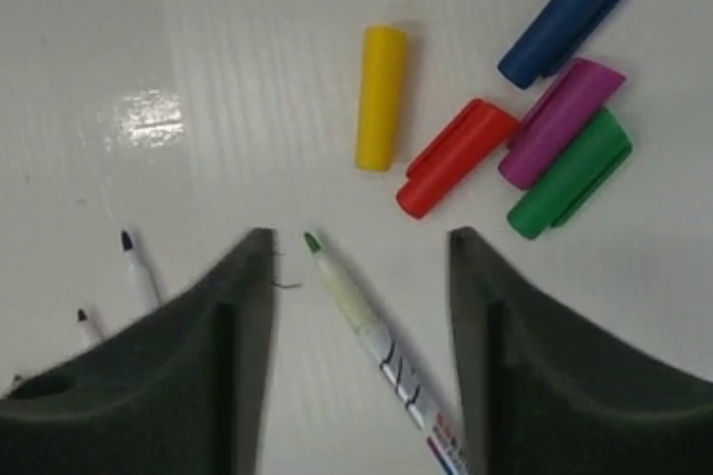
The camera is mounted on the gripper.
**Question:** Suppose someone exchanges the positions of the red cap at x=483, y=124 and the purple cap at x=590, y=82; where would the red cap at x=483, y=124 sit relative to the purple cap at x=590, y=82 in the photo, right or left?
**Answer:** right

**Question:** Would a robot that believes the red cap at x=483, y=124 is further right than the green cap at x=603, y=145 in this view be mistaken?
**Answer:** yes

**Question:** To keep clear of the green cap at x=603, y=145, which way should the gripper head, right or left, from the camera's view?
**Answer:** left

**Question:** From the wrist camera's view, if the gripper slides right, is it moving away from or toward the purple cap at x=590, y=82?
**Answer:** toward

